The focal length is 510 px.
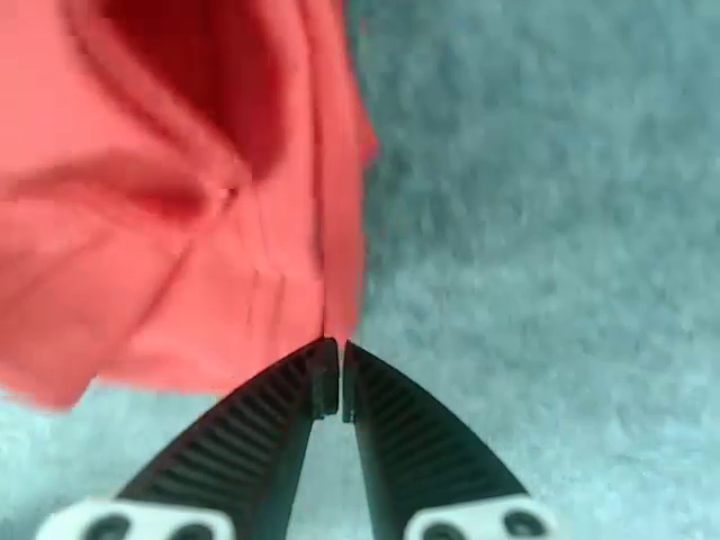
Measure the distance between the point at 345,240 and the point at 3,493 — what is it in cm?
24.6

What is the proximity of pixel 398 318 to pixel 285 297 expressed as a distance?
0.112 ft

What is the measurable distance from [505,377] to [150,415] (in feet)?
0.437

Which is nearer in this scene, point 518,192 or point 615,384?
point 518,192

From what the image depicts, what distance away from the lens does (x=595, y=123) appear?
10.9 cm

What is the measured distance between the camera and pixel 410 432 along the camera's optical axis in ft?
0.323

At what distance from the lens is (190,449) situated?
0.296ft

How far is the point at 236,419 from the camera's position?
100mm

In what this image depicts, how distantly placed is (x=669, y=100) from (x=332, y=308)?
3.67 inches

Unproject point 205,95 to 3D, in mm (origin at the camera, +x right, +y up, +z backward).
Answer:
(-36, 38, -110)

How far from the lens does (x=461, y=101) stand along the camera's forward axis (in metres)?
0.110

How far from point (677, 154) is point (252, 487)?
109 mm

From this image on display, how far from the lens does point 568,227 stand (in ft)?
0.412

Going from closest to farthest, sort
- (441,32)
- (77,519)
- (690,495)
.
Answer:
(77,519)
(441,32)
(690,495)

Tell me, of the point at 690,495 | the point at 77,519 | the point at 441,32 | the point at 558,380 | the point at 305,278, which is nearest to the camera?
the point at 77,519

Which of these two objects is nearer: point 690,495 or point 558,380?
point 558,380

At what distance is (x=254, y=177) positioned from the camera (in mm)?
120

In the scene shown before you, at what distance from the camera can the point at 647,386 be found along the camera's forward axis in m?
0.154

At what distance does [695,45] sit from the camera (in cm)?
9.7

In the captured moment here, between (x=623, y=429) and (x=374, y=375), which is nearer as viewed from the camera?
(x=374, y=375)

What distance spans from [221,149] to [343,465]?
5.29 inches

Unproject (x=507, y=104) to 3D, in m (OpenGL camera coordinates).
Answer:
(0.029, 0.036, -0.109)

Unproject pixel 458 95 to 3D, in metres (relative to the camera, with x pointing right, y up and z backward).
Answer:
(0.019, 0.038, -0.109)
